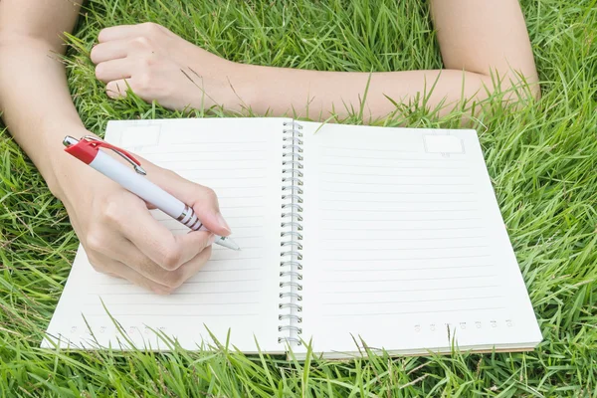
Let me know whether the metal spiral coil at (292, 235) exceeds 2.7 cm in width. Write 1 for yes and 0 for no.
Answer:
0
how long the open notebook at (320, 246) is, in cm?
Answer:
30.0 cm
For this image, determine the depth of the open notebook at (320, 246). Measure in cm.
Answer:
60.1 cm
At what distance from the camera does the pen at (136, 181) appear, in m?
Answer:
0.534 m
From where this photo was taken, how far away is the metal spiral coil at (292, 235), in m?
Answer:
0.601 m
